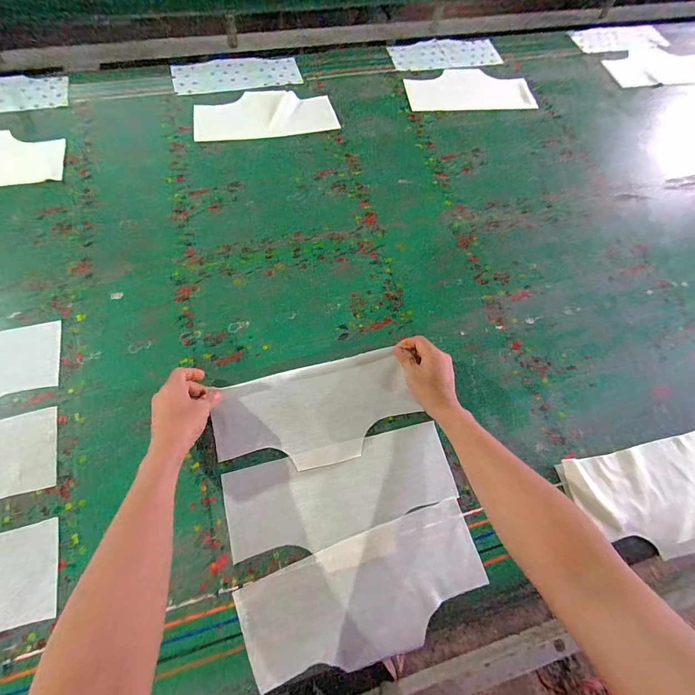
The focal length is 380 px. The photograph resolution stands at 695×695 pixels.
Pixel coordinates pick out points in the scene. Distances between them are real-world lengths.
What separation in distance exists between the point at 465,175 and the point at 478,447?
1.982 ft

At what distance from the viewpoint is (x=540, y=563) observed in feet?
1.237

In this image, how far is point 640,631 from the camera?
0.289m

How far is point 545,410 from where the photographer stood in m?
0.594

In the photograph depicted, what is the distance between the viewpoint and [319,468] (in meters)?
0.543

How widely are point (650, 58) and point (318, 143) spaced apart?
3.069 feet

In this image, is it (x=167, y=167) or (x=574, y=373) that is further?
(x=167, y=167)

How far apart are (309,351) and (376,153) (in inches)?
18.81

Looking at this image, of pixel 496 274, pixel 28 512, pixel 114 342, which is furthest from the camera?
pixel 496 274

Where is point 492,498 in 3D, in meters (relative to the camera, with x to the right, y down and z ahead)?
(0.165, 0.172, 0.434)

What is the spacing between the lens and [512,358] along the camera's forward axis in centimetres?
62.6

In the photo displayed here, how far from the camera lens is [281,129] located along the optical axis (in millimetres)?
830

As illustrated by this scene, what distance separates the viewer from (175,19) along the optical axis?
978 mm

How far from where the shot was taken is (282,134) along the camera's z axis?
82.7cm

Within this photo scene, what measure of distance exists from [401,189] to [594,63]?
76.6cm

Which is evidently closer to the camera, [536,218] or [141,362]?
[141,362]

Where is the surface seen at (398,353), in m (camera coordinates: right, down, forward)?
(0.078, 0.010, 0.588)

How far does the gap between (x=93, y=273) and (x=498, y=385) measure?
705 millimetres

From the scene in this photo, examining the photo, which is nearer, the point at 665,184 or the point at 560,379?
the point at 560,379

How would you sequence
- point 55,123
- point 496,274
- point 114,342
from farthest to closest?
point 55,123
point 496,274
point 114,342

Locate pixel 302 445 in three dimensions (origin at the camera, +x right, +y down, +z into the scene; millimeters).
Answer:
(-65, 141, 549)

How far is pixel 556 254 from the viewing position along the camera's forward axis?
0.721 m

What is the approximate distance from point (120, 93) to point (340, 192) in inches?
21.83
